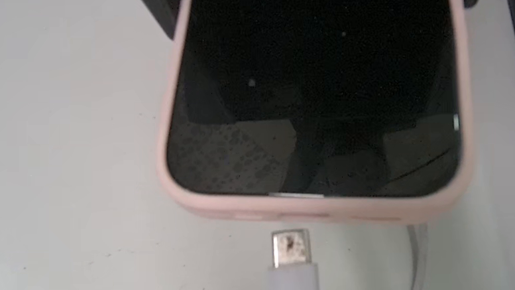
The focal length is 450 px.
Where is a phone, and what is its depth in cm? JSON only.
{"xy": [319, 96], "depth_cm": 10.0}
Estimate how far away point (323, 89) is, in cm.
10.1
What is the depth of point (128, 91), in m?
0.192
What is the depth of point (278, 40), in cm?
10.5
